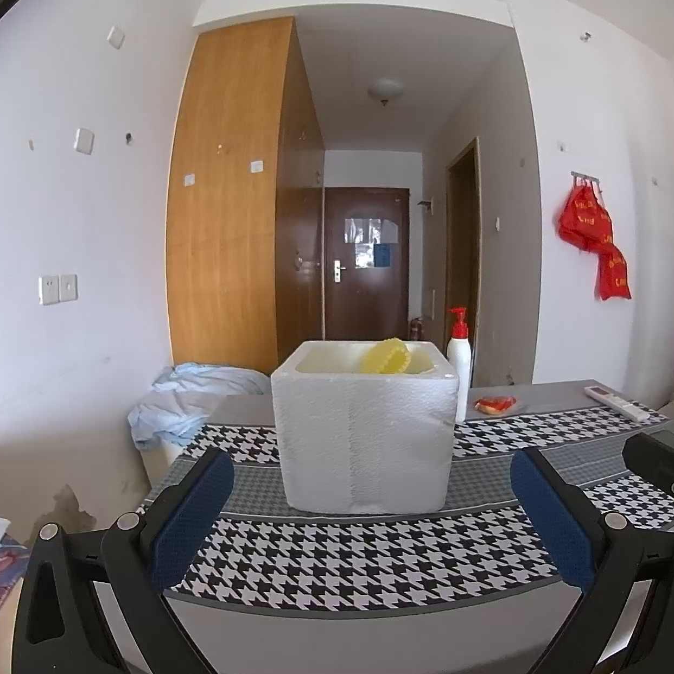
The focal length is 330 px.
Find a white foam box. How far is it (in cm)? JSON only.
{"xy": [363, 443], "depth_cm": 31.5}
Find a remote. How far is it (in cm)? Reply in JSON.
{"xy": [599, 394], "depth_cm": 62.2}
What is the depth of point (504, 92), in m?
1.459
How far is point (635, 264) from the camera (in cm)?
144.3
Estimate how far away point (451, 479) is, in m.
0.404
